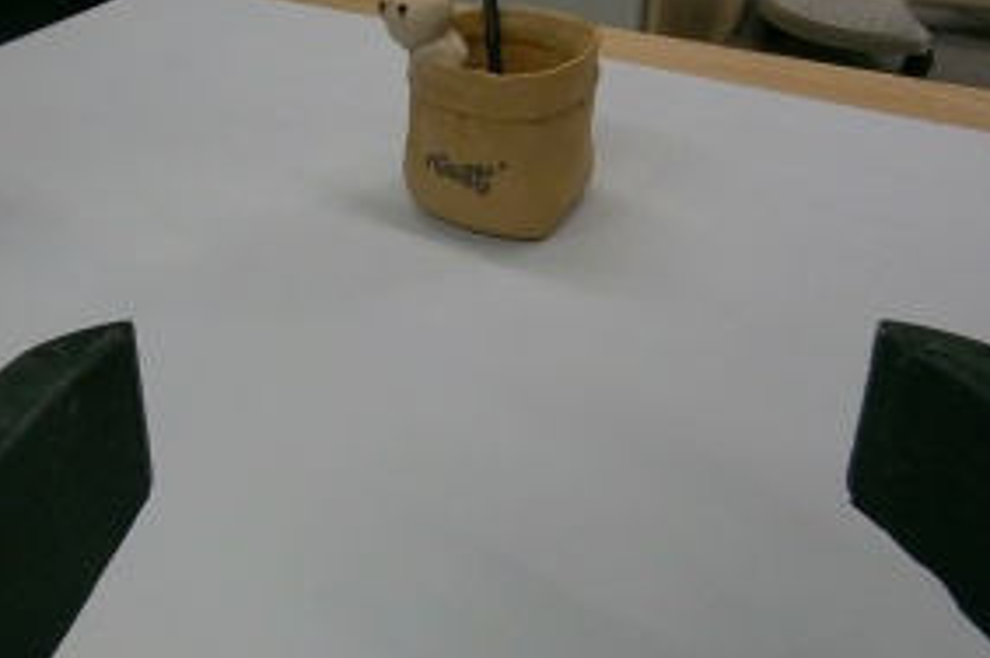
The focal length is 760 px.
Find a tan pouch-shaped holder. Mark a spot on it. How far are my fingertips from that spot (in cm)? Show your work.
Where the fingertips would meet: pixel (488, 345), depth ≈ 11.2 cm
Tan pouch-shaped holder: pixel (498, 148), depth ≈ 30.0 cm
Ahead = object depth - fingertip depth = 30.0 - 11.2 = 18.8 cm
Right of the fingertips ≈ 1.9 cm
Down from the fingertips ≈ -6.6 cm
Straight-line distance = sqrt(ahead^2 + right^2 + down^2) = sqrt(18.8^2 + 1.9^2 + (-6.6)^2) = 20.0 cm
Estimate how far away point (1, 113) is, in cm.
48.0
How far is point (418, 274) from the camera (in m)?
0.318
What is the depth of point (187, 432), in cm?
26.2
